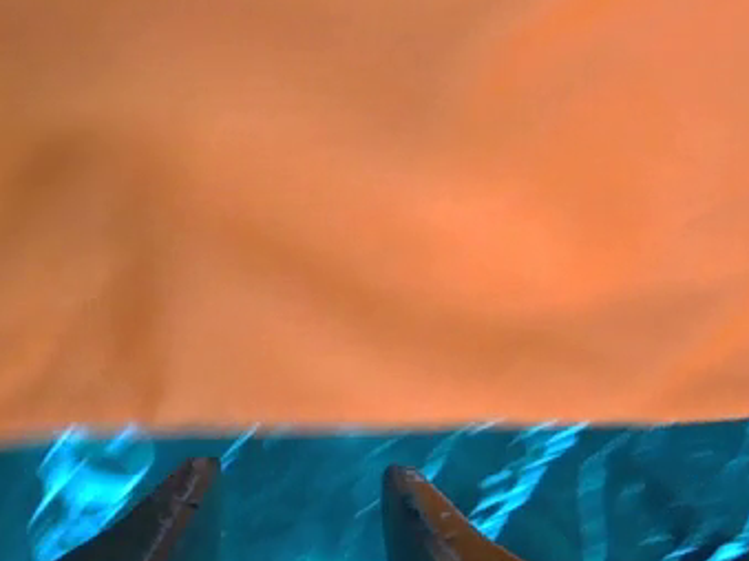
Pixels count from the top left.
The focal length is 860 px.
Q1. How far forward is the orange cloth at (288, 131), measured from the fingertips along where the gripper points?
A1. Roughly 99 mm.

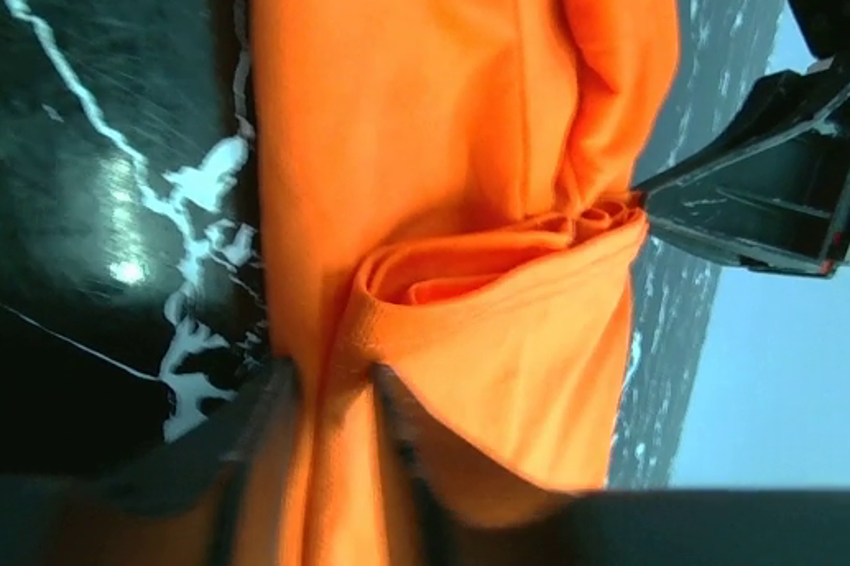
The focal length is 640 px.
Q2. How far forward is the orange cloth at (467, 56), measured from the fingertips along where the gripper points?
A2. Roughly 75 mm.

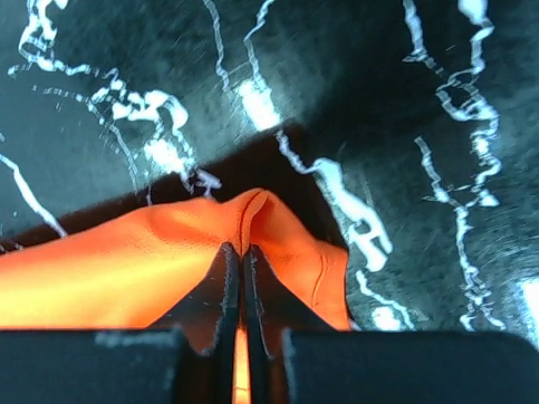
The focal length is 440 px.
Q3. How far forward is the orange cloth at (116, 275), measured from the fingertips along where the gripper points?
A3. Roughly 19 mm.

